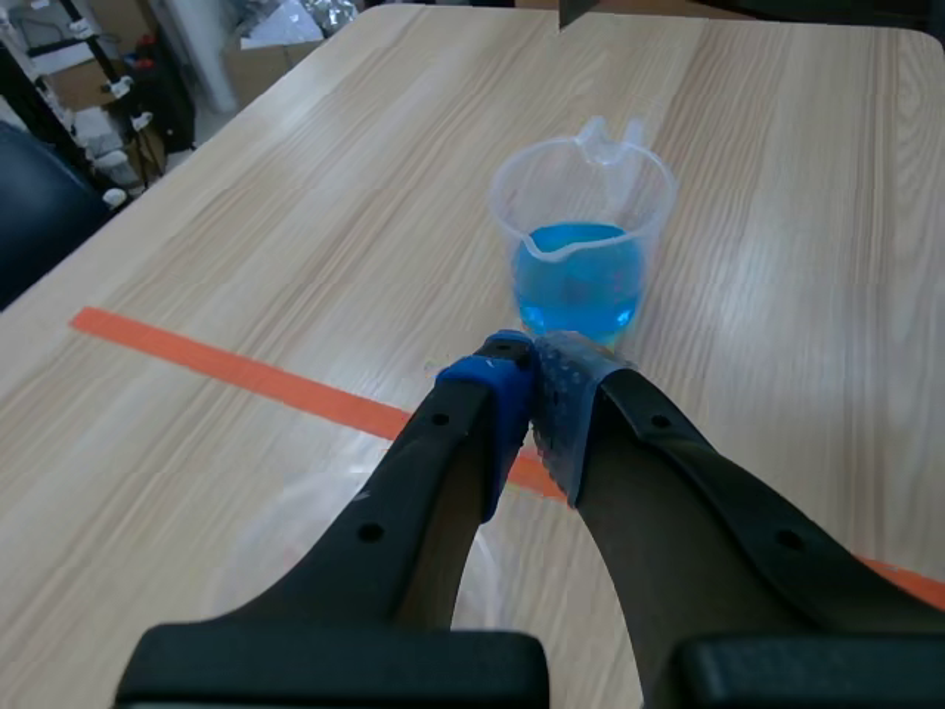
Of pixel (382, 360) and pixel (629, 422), pixel (629, 422) is higher.
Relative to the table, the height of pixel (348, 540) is 20.8 centimeters.
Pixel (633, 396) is 19.2 centimeters above the table.
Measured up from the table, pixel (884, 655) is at 22.0 centimeters.
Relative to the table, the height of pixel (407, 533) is 20.7 centimeters.
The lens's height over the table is 26.6 centimeters.
